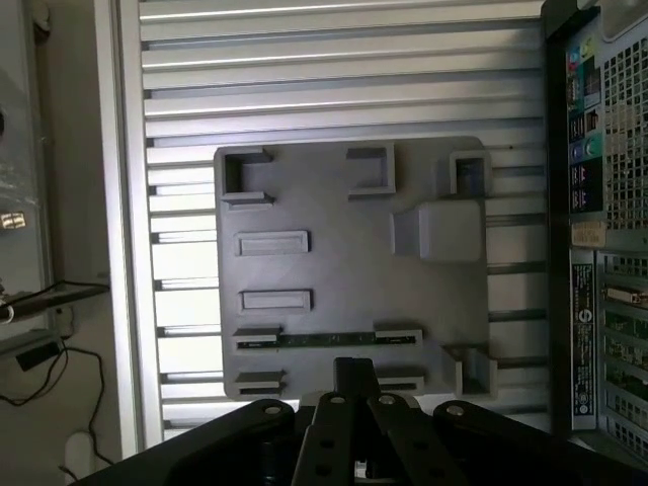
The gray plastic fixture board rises 14.7 cm from the table.
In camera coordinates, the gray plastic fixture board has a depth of 32.0 cm.
